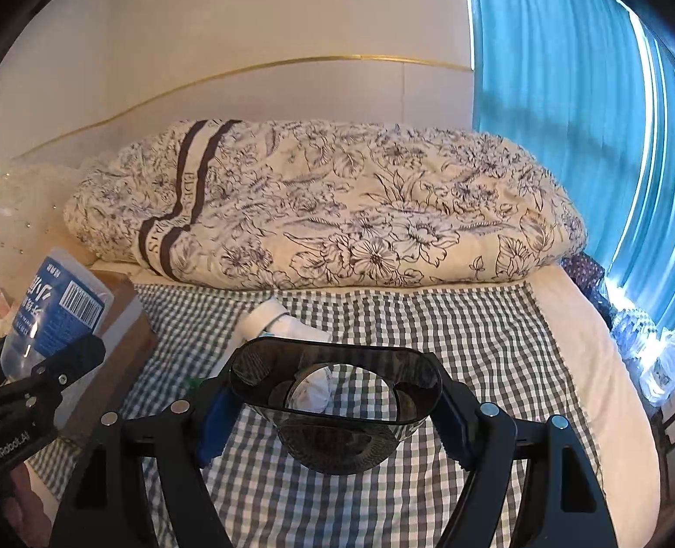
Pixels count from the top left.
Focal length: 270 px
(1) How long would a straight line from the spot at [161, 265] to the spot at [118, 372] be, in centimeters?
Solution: 30.4 cm
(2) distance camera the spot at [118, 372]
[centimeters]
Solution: 28.4 cm
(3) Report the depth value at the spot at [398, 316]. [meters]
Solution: 0.432 m
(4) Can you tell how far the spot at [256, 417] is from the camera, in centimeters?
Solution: 30.0 cm
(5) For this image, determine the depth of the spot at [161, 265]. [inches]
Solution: 20.7 in
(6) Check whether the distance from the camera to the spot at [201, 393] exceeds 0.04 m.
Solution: Yes
